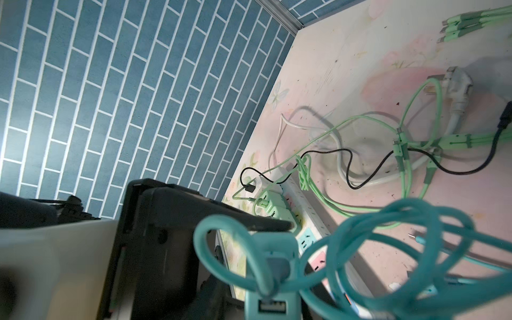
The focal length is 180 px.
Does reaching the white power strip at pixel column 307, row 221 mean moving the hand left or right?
right
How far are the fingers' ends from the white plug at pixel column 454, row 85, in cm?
27.4 centimetres
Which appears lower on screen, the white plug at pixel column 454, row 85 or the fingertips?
the fingertips
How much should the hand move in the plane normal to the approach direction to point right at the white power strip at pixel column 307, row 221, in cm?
8.1 centimetres to the right; 12.3 centimetres down
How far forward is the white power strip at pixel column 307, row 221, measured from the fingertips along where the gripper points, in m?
0.167 metres
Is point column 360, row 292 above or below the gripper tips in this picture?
below
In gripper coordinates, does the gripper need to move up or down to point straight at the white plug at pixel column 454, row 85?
up
